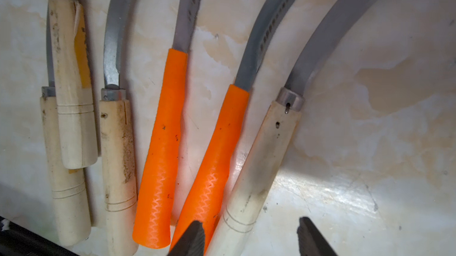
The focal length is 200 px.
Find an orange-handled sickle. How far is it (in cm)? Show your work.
Position in the image: (152, 231)
Edges: (150, 247), (171, 48)
Apparent size = √((171 − 150)² + (247 − 48)²) = 200 px
True size ≈ 14.7 cm
Distance = focal length × true size ÷ apparent size = 200 × 14.7 ÷ 200 = 14.7 cm
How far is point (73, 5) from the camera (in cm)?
15.7
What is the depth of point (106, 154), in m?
0.159
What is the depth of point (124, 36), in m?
0.162
